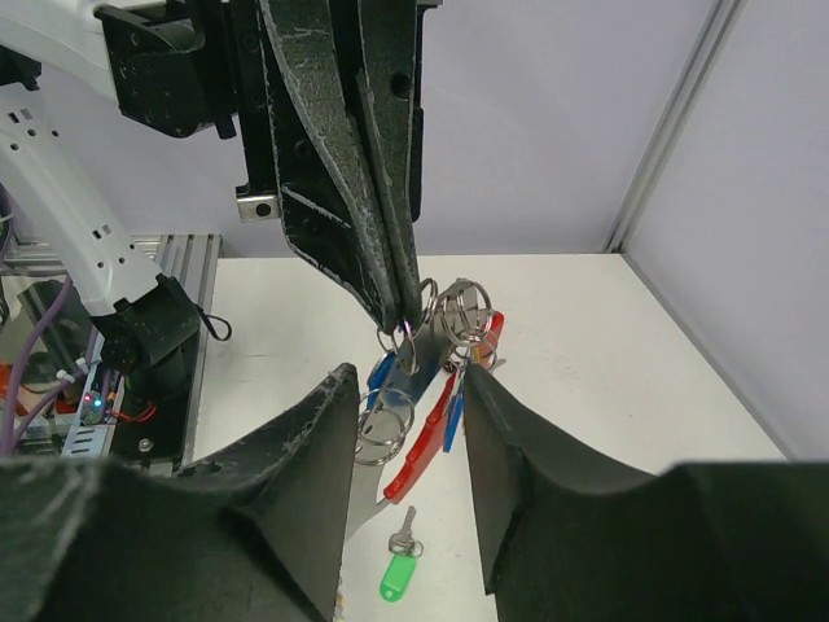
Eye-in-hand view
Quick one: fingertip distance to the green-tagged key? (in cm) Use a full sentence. The gap from the gripper tips to the green-tagged key is around 38.2 cm.
